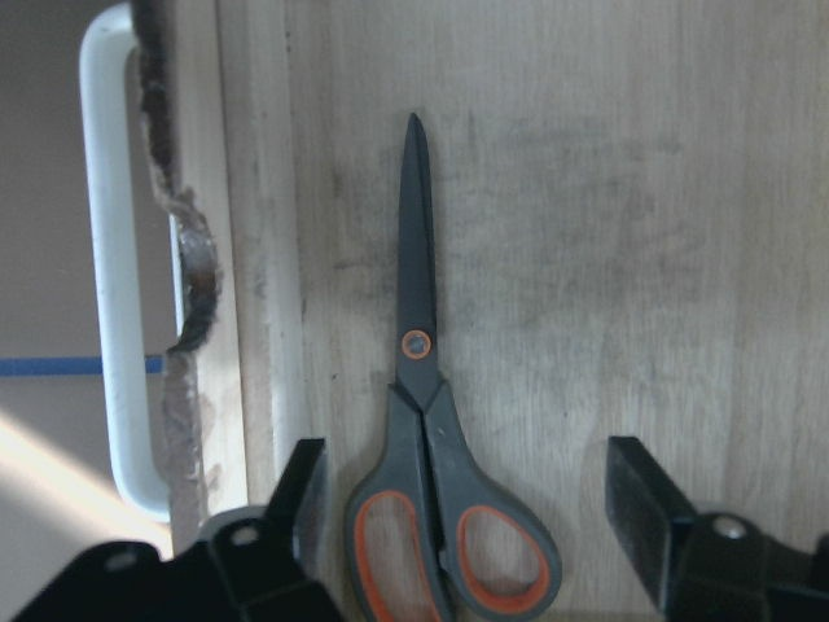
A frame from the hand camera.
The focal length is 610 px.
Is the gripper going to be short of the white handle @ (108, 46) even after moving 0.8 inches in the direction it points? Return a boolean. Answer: true
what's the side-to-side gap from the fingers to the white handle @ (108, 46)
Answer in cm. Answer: 10.9 centimetres left to line up with the white handle @ (108, 46).
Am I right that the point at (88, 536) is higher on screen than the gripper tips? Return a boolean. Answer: False.
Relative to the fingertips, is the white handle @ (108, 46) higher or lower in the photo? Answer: The white handle @ (108, 46) is higher in the photo.
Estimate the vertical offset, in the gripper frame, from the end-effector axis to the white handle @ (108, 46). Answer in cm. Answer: In the gripper's frame, the vertical correction needed to align with the white handle @ (108, 46) is 11.1 centimetres up.
